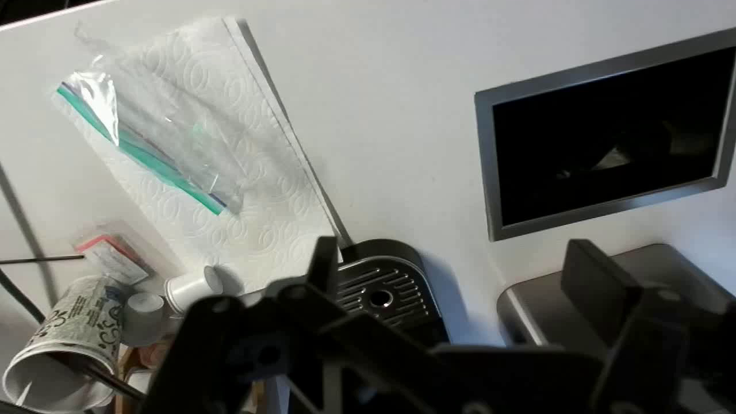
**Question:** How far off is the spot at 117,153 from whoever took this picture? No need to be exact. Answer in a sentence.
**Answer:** The scene depth at the spot at 117,153 is 42 centimeters.

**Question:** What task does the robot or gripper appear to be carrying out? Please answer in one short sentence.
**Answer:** It appears to be working at a counter with a coffee machine, possibly to prepare a drink, although the exact step is unclear.

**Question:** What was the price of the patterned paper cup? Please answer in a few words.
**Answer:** The photo cannot show that.

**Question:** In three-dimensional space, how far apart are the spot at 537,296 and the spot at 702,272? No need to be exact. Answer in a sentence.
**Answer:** The vector from the spot at 537,296 to the spot at 702,272 has a length of 18 centimeters.

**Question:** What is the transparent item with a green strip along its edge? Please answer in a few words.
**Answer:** A clear resealable plastic bag.

